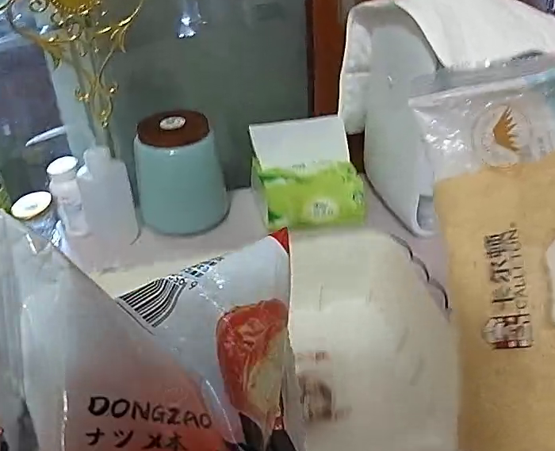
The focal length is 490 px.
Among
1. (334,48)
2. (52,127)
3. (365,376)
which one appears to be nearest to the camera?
(365,376)

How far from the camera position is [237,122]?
27.03 inches

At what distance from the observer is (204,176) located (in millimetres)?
575

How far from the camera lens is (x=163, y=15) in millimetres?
566

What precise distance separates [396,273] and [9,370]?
42.7 cm

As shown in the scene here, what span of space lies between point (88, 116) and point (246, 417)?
585 millimetres

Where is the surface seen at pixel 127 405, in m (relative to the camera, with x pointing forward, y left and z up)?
(0.071, 0.023, -0.028)

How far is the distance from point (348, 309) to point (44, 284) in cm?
46.1

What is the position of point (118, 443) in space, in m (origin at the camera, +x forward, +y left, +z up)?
(0.068, 0.024, -0.034)

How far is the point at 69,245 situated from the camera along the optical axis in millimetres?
590

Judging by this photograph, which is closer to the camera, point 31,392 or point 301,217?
point 31,392

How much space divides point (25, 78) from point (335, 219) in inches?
16.84

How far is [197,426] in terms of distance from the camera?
0.080 metres

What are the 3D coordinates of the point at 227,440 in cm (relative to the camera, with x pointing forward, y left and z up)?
(8.8, 0.9, -4.2)

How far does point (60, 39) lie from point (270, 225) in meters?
0.347

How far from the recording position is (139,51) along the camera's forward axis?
581mm

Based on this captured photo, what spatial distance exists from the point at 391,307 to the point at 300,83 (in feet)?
1.169

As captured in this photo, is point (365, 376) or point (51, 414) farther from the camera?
point (365, 376)

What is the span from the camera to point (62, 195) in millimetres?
562

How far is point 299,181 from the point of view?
59.7 cm

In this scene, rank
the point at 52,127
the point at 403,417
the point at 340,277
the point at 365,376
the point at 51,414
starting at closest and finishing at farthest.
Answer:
the point at 51,414 < the point at 403,417 < the point at 365,376 < the point at 340,277 < the point at 52,127

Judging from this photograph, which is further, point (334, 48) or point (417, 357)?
point (334, 48)

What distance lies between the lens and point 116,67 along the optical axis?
0.582 meters
